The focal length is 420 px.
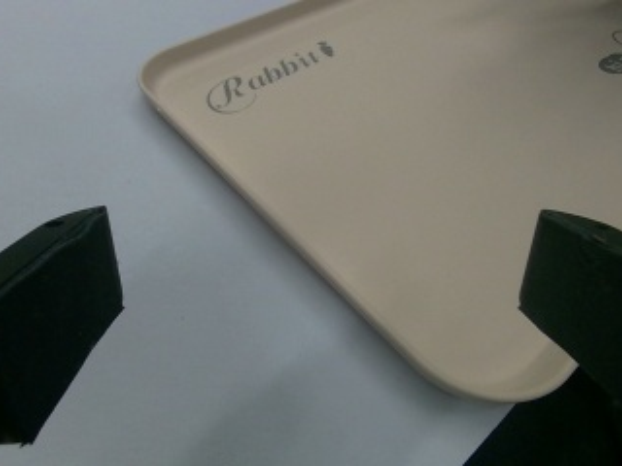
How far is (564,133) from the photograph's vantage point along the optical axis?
0.240 meters

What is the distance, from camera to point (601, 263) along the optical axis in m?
0.077

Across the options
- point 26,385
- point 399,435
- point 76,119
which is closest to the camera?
point 26,385

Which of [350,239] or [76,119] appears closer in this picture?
[350,239]

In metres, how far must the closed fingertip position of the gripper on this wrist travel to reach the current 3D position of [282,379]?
0.064

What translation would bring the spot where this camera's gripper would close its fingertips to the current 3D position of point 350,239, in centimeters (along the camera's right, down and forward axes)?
(1.3, 0.1, 7.5)

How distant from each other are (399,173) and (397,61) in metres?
0.106

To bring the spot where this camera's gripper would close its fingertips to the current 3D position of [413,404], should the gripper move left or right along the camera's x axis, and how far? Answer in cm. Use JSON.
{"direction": "right", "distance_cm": 3.0}

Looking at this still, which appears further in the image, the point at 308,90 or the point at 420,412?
the point at 308,90

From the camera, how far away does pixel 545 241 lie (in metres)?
0.090

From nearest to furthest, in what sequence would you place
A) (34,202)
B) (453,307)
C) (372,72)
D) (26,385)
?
(26,385) → (453,307) → (34,202) → (372,72)

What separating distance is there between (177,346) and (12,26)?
292 millimetres

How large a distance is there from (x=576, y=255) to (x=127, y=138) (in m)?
0.214

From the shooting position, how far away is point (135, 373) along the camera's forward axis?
0.484 ft

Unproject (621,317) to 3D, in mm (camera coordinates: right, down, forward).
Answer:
(53, 15, 74)

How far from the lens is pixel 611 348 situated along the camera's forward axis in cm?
7.6

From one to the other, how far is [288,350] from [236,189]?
0.270 feet

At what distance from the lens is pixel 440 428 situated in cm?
14.2

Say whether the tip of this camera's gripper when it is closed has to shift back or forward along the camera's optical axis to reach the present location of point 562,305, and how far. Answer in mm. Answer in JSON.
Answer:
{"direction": "back", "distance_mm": 26}

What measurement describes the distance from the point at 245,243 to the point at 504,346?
110 millimetres

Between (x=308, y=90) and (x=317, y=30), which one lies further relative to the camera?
(x=317, y=30)

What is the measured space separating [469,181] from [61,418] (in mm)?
200

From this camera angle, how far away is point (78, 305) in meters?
0.076

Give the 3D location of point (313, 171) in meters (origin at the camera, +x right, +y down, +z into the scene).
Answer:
(0.001, -0.031, 0.212)

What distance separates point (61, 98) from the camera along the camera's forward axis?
24.5cm

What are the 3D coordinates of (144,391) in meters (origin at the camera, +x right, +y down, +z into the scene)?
(-0.058, 0.055, 0.144)

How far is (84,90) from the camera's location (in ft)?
0.821
